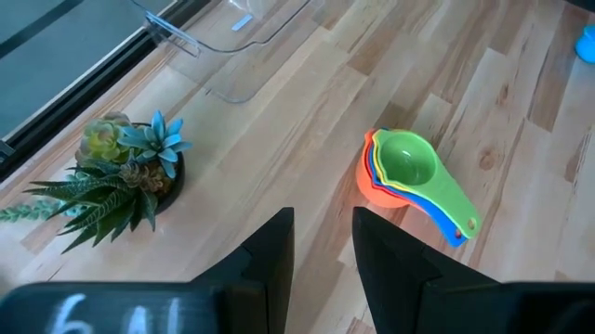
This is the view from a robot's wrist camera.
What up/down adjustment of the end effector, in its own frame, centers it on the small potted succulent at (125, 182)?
0.040 m down
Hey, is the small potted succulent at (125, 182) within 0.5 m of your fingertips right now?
yep
